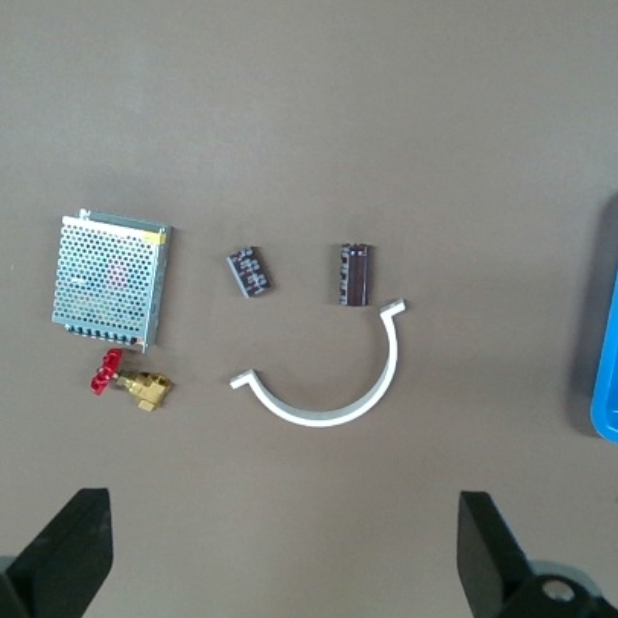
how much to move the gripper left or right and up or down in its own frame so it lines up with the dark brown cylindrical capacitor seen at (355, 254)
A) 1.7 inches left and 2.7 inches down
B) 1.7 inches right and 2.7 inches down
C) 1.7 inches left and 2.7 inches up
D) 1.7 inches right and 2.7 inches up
D)
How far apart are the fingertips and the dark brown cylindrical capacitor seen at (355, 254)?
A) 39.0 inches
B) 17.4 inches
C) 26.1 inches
B)
